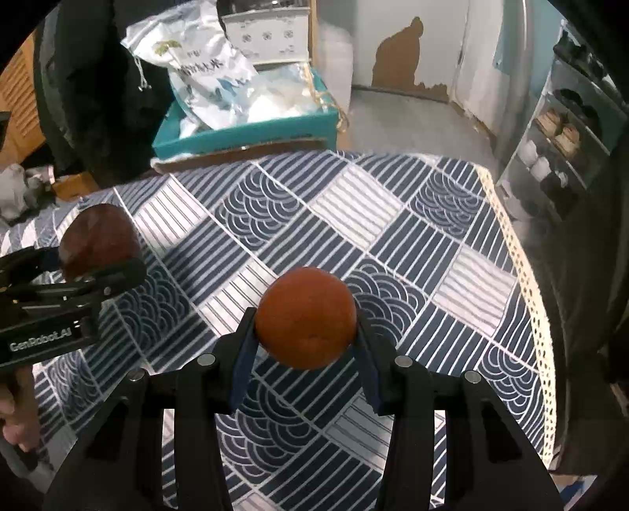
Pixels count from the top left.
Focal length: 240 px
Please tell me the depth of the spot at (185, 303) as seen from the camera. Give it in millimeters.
Approximately 204 millimeters.
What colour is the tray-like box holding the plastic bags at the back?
Teal
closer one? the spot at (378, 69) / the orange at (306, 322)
The orange at (306, 322).
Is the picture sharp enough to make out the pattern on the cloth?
Yes, the pattern on the cloth is clear and easy to make out.
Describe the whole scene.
A black gripper reaches over a table covered with a navy and white patterned cloth, with a round orange-brown object between its jaws. Another gripper on the left, with a hand behind it, is at a darker reddish-brown round object. Behind the table are a box of plastic bags, dark hanging fabric, a wall with a brown patch and a rack of shoes.
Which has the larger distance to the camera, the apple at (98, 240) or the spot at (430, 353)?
The spot at (430, 353).
